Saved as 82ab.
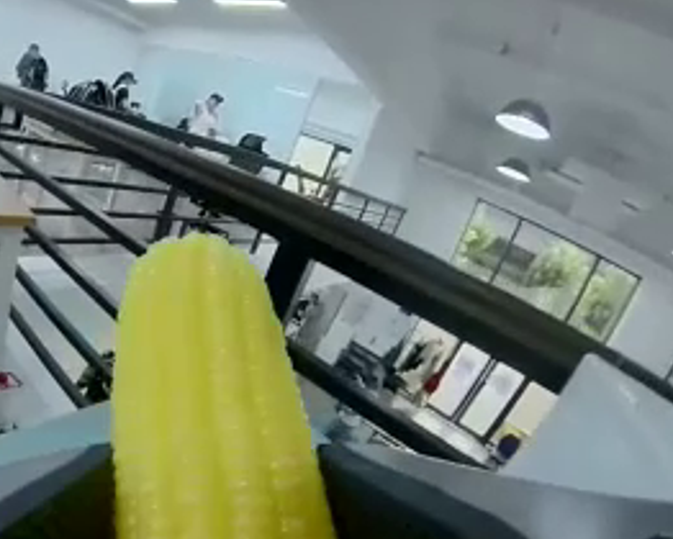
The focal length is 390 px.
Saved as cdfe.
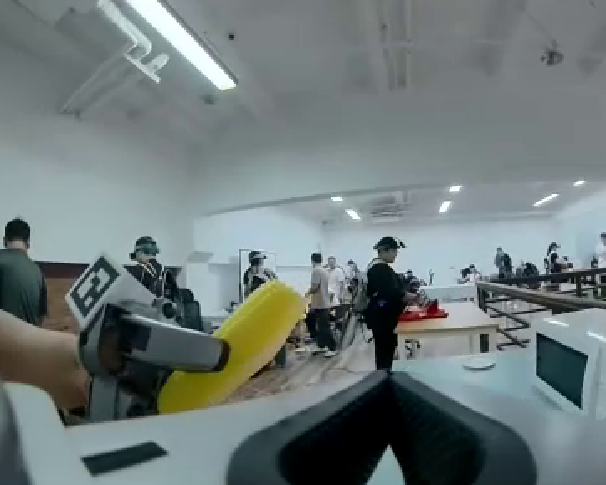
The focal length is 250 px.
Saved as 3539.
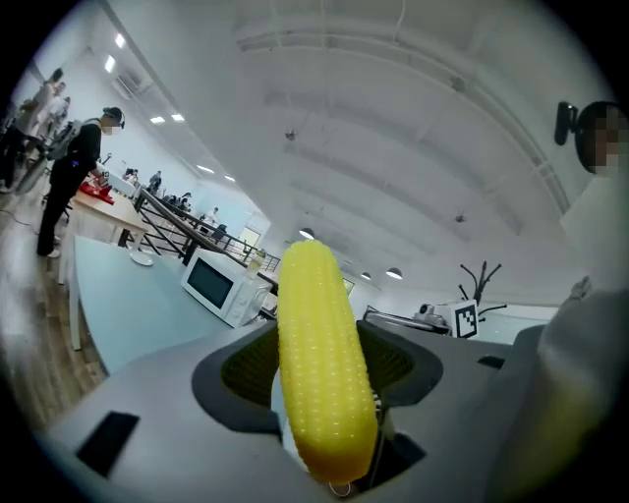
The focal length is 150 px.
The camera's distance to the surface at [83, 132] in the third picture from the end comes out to 755 mm.
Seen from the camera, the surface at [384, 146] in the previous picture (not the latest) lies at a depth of 2577 mm.
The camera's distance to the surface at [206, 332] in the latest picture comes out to 494 mm.
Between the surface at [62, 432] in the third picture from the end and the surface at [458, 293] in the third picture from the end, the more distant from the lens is the surface at [458, 293] in the third picture from the end.
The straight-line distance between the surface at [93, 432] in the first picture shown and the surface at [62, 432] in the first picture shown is 31 mm.
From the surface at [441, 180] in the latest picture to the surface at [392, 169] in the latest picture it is 956 mm.
